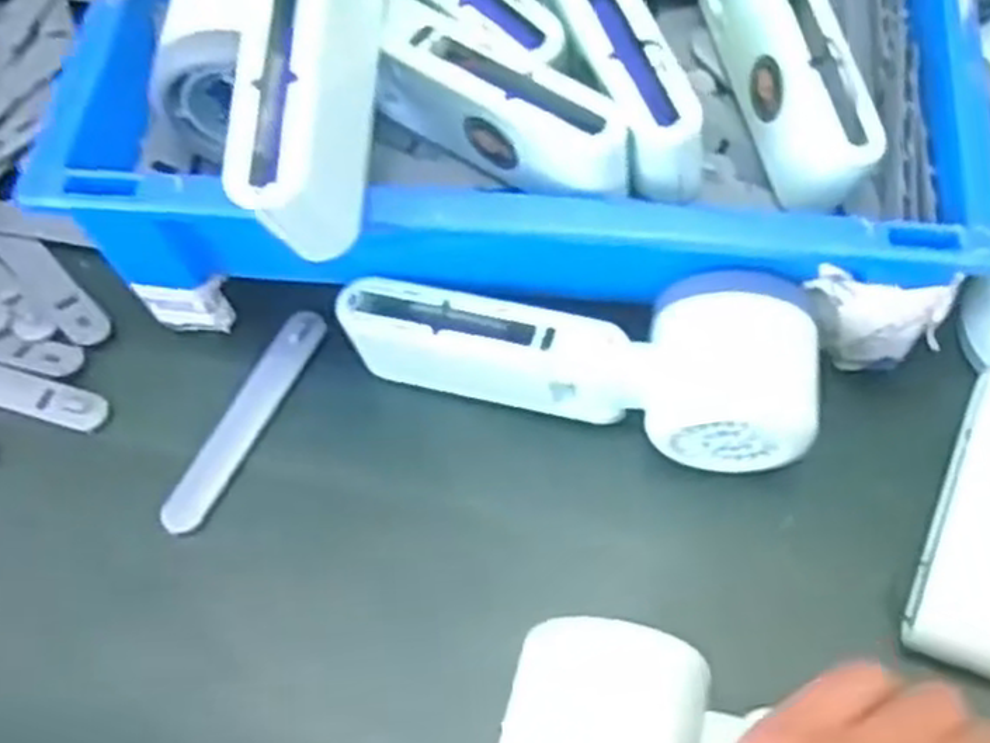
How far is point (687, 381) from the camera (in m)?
0.34
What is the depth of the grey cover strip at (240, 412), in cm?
37.3
